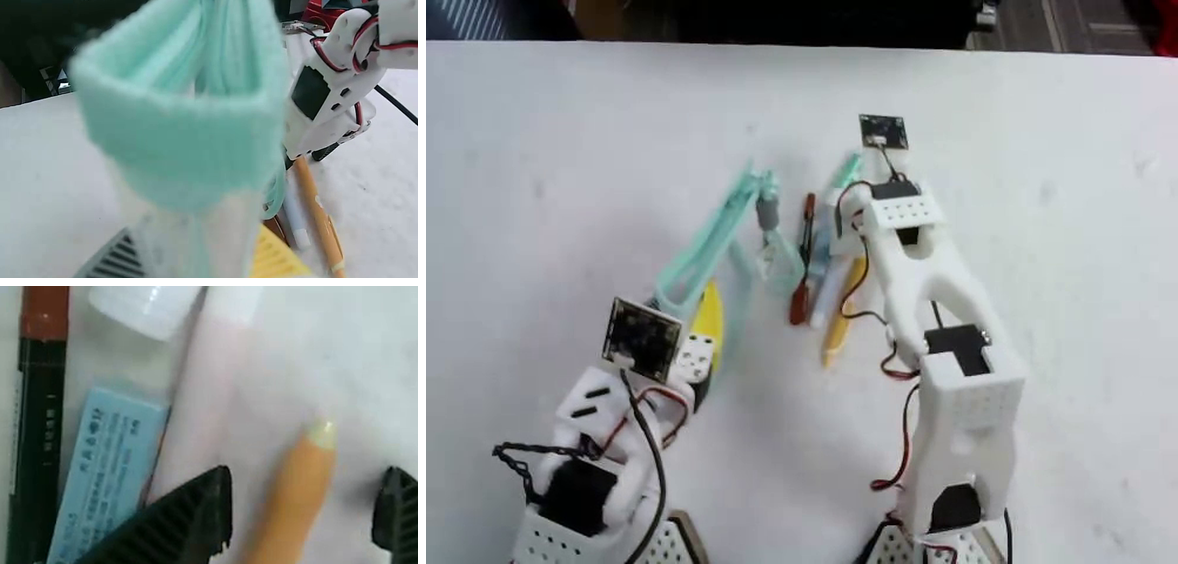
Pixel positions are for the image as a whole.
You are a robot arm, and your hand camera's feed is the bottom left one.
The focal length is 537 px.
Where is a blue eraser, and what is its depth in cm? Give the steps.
Location: (103, 467)
Opposite edges: (65, 486), (138, 504)
Size in the image = √((138 − 65)² + (504 − 486)²) = 75 px
Real size ≈ 1.9 cm
Depth = focal length × real size ÷ size in the image = 537 × 1.9 ÷ 75 = 13.6 cm
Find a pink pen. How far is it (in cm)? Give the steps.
Location: (207, 372)
Opposite edges: (182, 370), (233, 384)
Size in the image = √((233 − 182)² + (384 − 370)²) = 53 px
Real size ≈ 1.3 cm
Depth = focal length × real size ÷ size in the image = 537 × 1.3 ÷ 53 = 13.2 cm
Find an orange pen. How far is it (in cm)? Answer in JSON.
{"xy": [277, 538], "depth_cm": 13.9}
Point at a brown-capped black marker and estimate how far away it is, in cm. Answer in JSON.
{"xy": [32, 420], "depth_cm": 13.5}
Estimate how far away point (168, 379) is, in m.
0.14
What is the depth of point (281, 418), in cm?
14.0
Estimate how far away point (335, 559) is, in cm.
14.6
